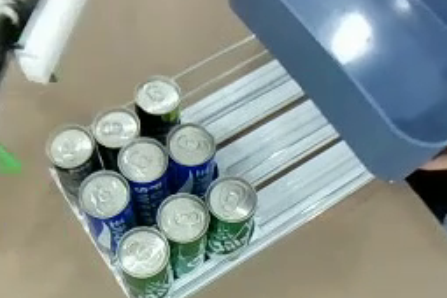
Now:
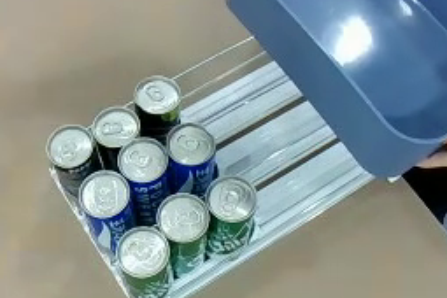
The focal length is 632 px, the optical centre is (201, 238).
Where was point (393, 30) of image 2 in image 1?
[397, 31]
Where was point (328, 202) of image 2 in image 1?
[328, 202]
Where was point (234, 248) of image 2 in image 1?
[233, 248]
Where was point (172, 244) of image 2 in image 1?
[172, 244]
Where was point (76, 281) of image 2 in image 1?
[76, 281]
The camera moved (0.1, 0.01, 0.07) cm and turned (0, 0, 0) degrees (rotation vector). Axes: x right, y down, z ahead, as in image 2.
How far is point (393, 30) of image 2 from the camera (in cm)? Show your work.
Same point in image 1: (397, 31)
Lens distortion: too large to triangulate
Estimated depth ≈ 59.9 cm
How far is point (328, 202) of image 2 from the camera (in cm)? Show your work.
Same point in image 1: (328, 202)
Lens distortion: small
Without the rotation = (328, 202) rotated by (0, 0, 0) degrees = (328, 202)
Disparity in x = 328 - 328 = 0 px, too small to triangulate
Estimated depth ≈ 77.5 cm
